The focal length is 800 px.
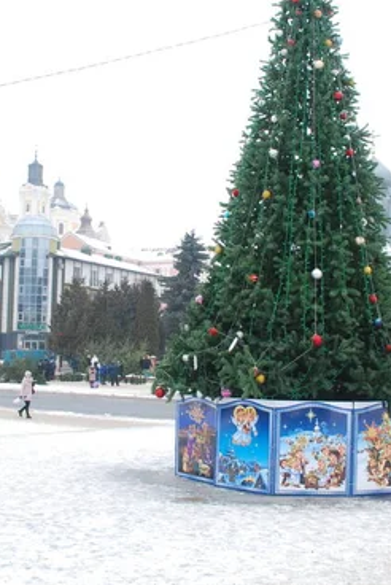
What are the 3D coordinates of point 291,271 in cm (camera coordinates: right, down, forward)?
(121, -27, 998)

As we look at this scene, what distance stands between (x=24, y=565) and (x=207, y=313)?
17.5 feet

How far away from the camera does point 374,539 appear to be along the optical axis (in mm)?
7344

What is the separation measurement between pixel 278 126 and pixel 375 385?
3555 millimetres

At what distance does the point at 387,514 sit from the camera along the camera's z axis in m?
8.61

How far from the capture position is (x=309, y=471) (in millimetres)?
9505

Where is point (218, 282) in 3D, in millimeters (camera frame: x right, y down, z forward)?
(312, -140, 10759)

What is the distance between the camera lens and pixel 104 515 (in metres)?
8.10

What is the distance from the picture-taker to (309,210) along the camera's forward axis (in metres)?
10.0

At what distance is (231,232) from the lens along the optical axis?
10.6 m

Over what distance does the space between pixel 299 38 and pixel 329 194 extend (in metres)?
2.17

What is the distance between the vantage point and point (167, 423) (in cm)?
2003

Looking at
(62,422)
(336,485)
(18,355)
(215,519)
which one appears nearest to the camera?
(215,519)

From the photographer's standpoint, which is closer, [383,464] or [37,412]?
[383,464]

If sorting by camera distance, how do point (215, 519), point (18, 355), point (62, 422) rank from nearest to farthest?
1. point (215, 519)
2. point (62, 422)
3. point (18, 355)

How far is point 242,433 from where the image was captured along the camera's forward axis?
980 cm

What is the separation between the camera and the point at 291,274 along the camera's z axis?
997cm

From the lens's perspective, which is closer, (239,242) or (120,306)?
(239,242)

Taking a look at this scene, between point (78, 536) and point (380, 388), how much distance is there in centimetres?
423

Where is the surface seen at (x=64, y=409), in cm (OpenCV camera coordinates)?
(-405, 361, 2460)

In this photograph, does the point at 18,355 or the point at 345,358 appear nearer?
the point at 345,358

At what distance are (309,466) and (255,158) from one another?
3.97 metres

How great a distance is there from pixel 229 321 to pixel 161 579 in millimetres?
4980
